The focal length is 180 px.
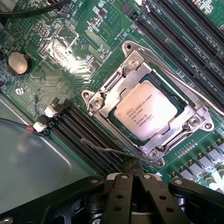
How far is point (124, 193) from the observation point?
89mm

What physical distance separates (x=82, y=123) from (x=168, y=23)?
11.3 centimetres

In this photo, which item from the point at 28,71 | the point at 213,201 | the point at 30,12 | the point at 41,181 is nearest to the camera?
the point at 213,201

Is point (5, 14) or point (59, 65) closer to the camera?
point (5, 14)

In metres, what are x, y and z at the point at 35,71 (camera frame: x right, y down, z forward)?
(-0.073, -0.038, 0.177)

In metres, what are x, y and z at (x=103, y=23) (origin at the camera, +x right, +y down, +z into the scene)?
(-0.007, -0.072, 0.150)

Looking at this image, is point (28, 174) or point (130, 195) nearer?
point (130, 195)

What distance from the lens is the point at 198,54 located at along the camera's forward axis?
13.8 centimetres

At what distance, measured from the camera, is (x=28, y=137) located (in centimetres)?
18.0

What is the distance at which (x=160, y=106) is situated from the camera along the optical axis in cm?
15.2

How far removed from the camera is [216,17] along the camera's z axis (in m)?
0.131

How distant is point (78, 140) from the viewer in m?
0.185

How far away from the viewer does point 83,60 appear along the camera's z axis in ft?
0.536

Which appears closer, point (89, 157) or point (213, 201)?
point (213, 201)

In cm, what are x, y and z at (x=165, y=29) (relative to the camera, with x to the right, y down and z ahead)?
(4.1, -6.3, 13.8)

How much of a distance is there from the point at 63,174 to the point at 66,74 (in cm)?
9.5

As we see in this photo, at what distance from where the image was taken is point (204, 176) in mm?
169

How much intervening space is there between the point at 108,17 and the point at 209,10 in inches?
3.00

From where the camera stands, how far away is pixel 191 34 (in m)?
0.135

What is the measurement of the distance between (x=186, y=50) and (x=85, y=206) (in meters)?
0.128

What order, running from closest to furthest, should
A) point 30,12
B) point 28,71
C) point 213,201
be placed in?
point 213,201 → point 30,12 → point 28,71

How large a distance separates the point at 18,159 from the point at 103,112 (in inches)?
3.25
